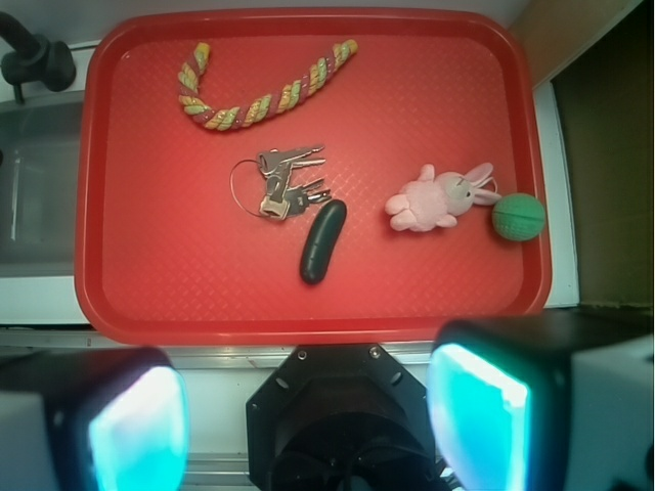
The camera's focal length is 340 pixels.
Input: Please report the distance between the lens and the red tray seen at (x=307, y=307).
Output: 11.3 inches.
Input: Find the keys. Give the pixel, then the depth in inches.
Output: (x=286, y=185), 11.2 inches
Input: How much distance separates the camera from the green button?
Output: Green button not visible.
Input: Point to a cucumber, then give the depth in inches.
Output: (x=321, y=240), 10.7 inches
